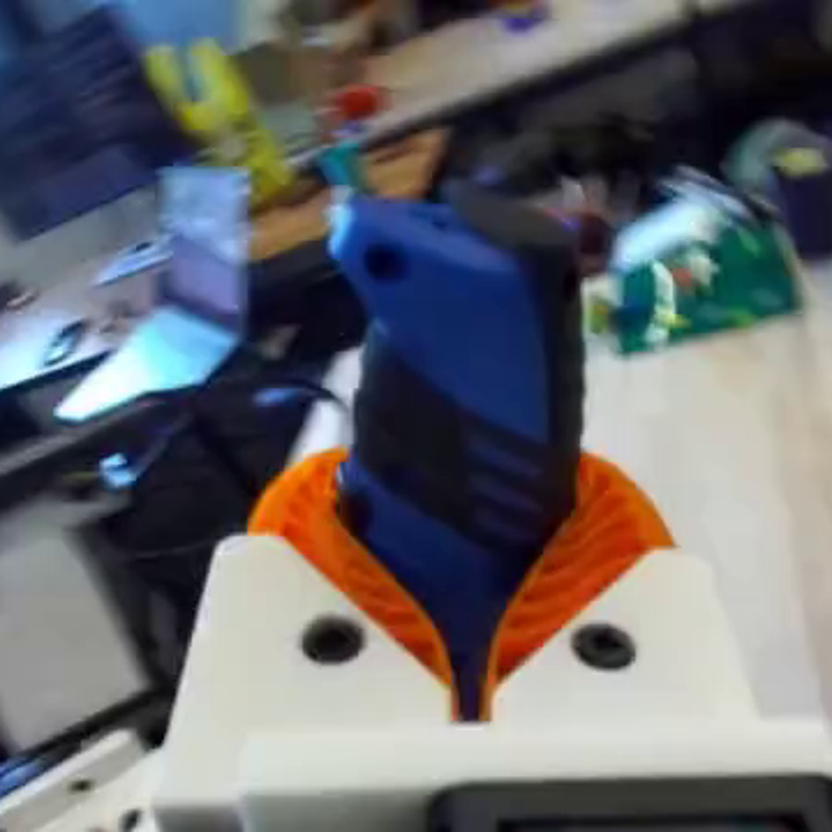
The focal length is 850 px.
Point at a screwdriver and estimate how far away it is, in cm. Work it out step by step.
Location: (468, 380)
Edges: (351, 458), (579, 452)
Span in the image = sqrt((579 - 351)**2 + (458 - 452)**2) = 228 px
Real span ~ 3.9 cm
Distance = focal length * real span / span in the image = 850 * 3.9 / 228 = 14.5 cm
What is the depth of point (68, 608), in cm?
37.9
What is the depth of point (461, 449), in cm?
14.1
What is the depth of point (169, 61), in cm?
183.4
